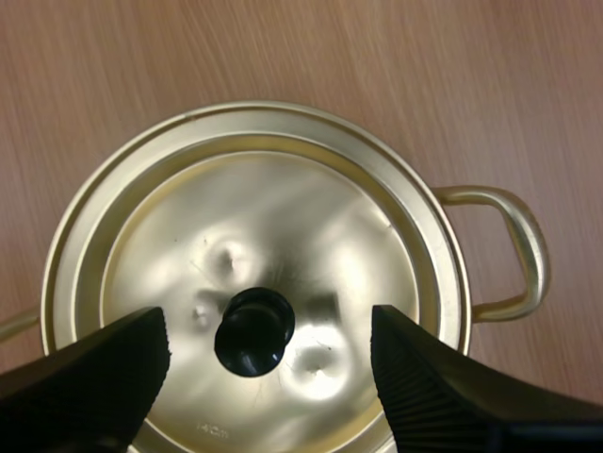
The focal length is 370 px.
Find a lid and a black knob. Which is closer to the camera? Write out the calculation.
Lid: at (231, 198), depth ≈ 15.7 cm
Black knob: at (254, 334), depth ≈ 12.3 cm
Compare the depths: 12.3 < 15.7
Answer: black knob
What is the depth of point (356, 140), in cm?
14.7
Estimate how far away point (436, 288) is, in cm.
14.8
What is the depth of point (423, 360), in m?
0.077
